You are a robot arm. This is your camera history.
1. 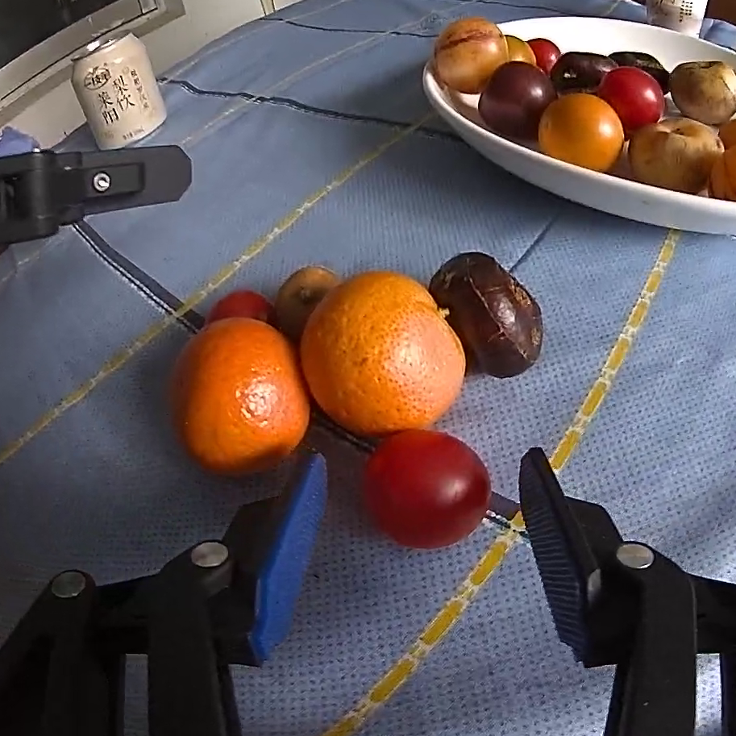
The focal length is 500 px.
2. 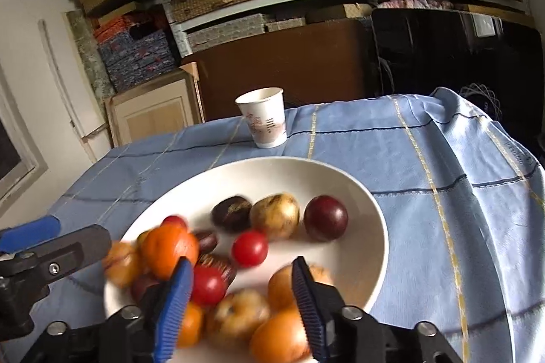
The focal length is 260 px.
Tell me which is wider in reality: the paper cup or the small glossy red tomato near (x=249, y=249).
paper cup

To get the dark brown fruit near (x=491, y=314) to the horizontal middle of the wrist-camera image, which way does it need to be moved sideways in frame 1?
left

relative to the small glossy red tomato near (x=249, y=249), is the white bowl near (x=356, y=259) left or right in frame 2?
right

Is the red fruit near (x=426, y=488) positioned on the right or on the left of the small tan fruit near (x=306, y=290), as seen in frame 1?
right

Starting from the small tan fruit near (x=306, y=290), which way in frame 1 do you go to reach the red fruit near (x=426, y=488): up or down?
down

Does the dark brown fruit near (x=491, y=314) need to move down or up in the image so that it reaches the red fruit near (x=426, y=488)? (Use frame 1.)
down

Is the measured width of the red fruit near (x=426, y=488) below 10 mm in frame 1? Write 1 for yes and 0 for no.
0

